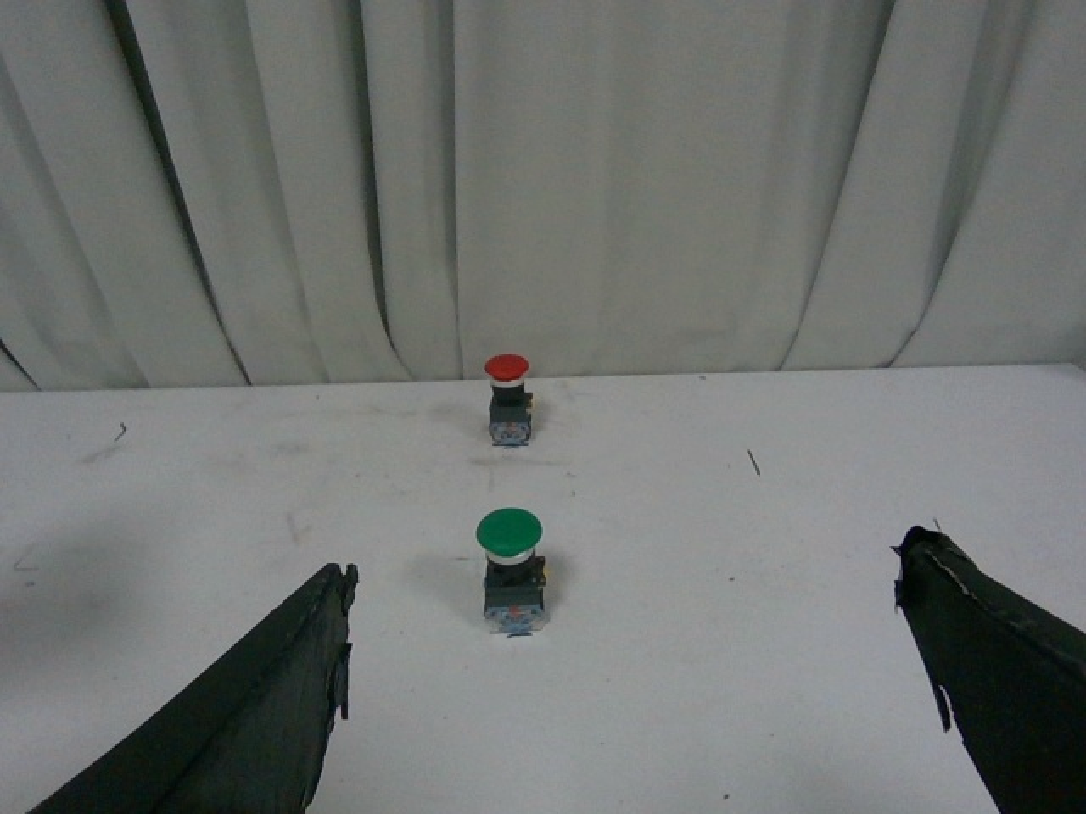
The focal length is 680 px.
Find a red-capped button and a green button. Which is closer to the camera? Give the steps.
Red-capped button: pixel (506, 368), depth ≈ 57.0 cm
Green button: pixel (506, 533), depth ≈ 38.7 cm
Depths: 38.7 < 57.0
Closer to the camera: green button
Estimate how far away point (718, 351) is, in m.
0.684
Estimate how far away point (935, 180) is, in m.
0.572
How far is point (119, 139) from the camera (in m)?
0.561
